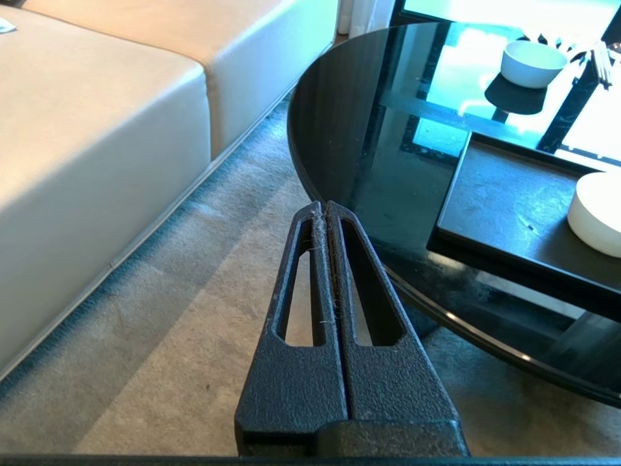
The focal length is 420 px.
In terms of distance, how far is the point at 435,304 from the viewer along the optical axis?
0.452 m

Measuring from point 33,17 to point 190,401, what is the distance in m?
0.925

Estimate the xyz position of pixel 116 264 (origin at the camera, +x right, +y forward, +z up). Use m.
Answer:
(-0.390, 0.824, -0.063)

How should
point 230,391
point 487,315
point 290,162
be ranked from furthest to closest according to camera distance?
point 290,162 → point 230,391 → point 487,315

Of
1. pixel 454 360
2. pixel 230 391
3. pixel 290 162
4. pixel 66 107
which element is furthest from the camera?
pixel 290 162

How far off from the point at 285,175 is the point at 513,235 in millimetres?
823

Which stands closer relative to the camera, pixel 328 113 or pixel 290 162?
pixel 328 113

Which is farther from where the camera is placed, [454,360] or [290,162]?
[290,162]

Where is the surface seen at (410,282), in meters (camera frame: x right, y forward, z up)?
(0.109, 0.470, -0.055)

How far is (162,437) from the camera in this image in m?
0.730

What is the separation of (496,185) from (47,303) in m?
0.725

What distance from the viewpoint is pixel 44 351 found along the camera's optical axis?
0.819 meters

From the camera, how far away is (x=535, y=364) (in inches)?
16.23

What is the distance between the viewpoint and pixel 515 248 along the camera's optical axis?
51.8 centimetres

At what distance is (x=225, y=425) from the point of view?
2.490 ft

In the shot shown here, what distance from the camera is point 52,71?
751mm

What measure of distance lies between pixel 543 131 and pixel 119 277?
3.016ft

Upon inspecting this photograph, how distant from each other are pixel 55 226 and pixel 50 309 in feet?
0.525

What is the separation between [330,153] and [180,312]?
524mm

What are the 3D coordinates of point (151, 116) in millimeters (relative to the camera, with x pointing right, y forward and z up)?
(-288, 749, 211)

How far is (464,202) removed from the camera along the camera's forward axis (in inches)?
22.39

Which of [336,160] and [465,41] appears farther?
[465,41]

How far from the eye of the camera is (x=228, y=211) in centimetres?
116.1
